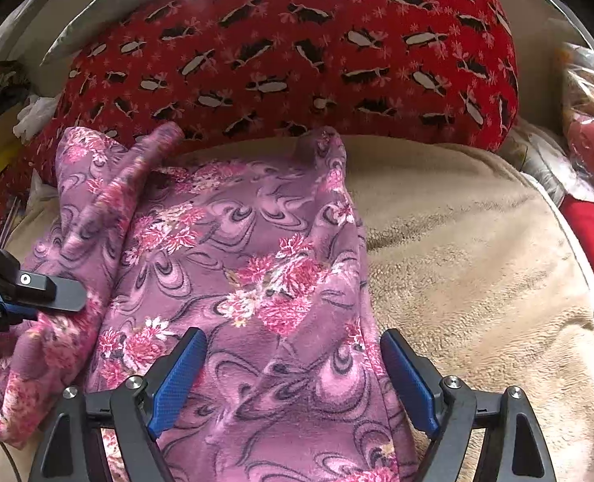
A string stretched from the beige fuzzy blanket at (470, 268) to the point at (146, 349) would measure 18cm.
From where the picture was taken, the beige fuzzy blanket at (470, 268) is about 12cm away.
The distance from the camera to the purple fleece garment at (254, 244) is 14cm.
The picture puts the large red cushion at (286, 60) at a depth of 24cm.
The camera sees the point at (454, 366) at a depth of 9cm.
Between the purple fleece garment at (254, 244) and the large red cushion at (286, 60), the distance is 24cm.
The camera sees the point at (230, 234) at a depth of 14cm.
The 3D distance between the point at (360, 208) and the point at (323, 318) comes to 9cm.
